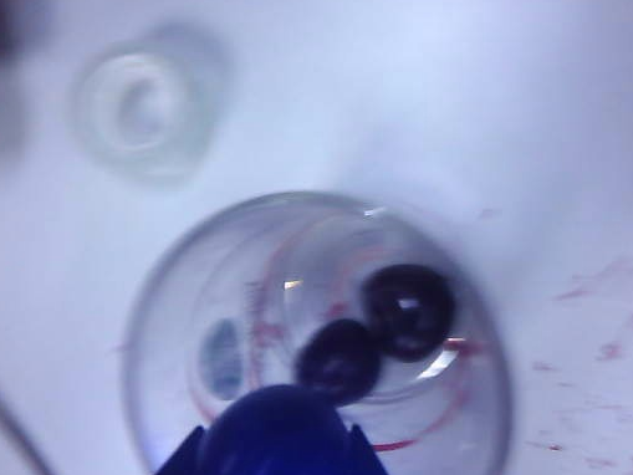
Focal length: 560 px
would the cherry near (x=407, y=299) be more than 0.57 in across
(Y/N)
Y.
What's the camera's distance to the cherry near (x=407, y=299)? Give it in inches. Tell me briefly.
7.1 in from the camera.
